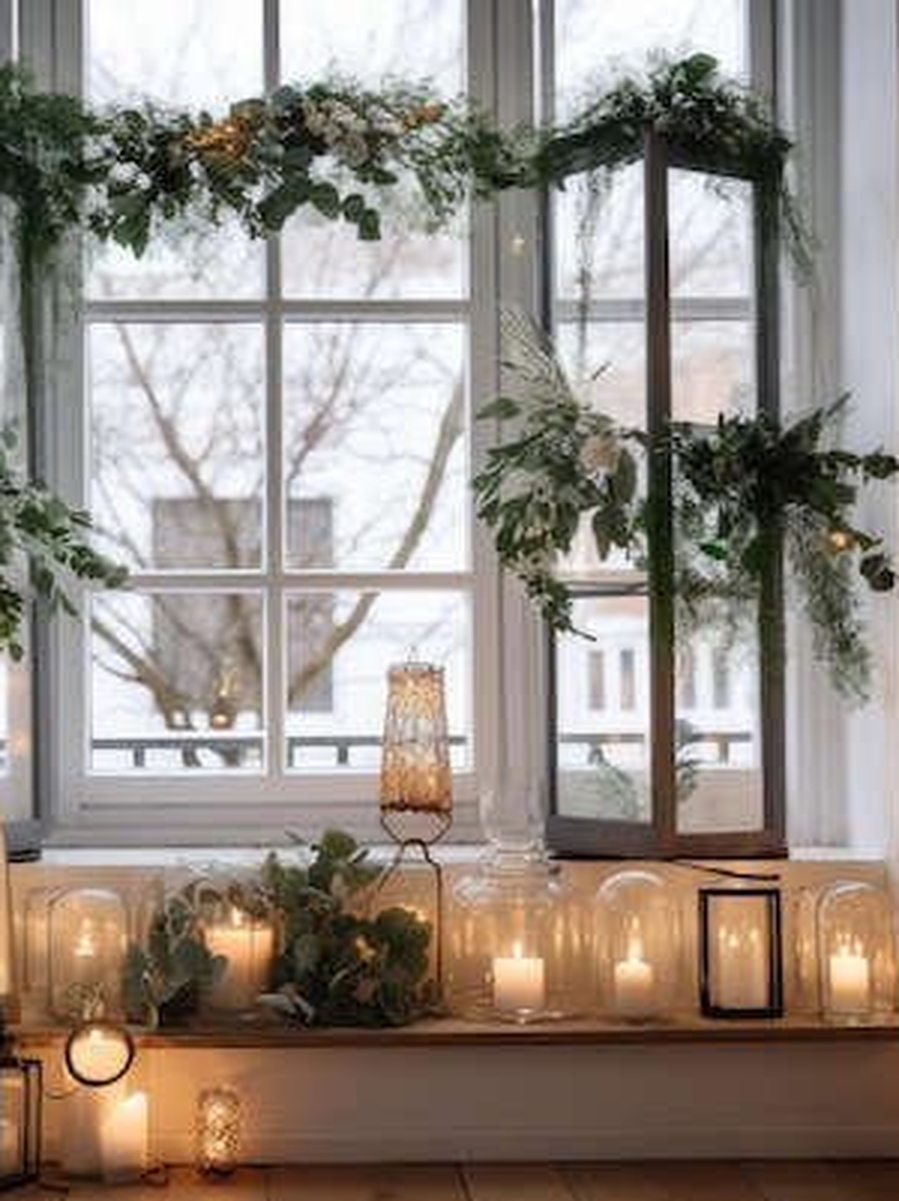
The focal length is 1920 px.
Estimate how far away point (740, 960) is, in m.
3.203
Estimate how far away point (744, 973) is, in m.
3.201
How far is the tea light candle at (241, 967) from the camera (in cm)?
318.4
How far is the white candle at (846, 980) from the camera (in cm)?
316.0
